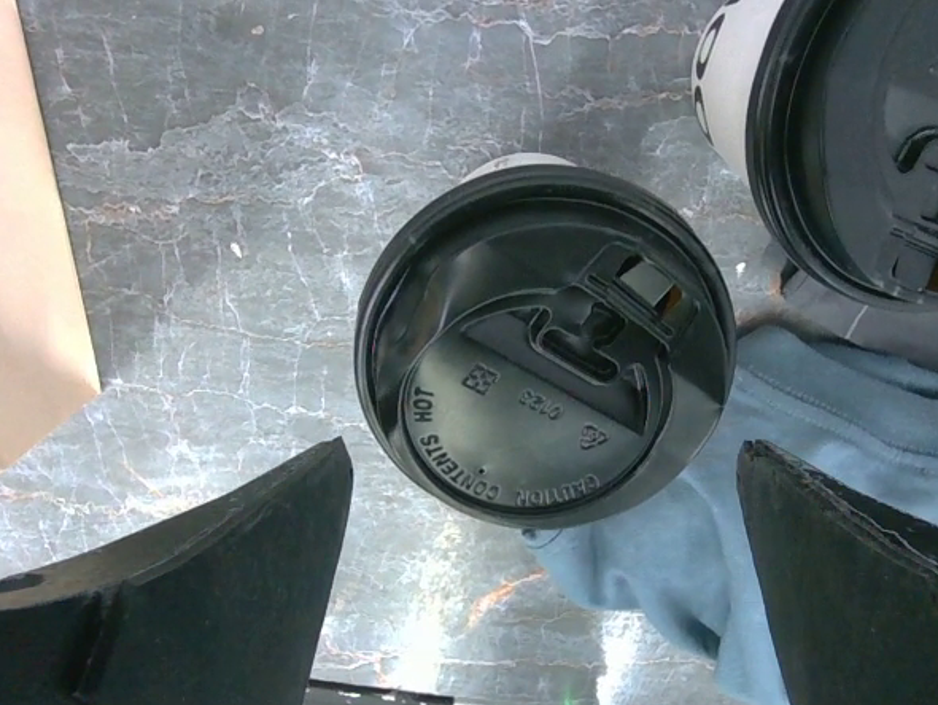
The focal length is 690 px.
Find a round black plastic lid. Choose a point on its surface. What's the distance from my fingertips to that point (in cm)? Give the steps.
Where the fingertips would meet: pixel (542, 455), depth ≈ 15.0 cm
Round black plastic lid: pixel (546, 323), depth ≈ 14.4 cm
Forward = object depth - fingertip depth = 14.4 - 15.0 = -0.6 cm
Right of the fingertips ≈ 0.1 cm
Down from the fingertips ≈ -2.8 cm
Total distance = √(forward² + right² + down²) = √((-0.6)² + 0.1² + (-2.8)²) = 2.9 cm
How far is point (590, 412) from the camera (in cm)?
15.5
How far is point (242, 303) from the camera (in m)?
0.261
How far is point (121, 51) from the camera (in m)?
0.218
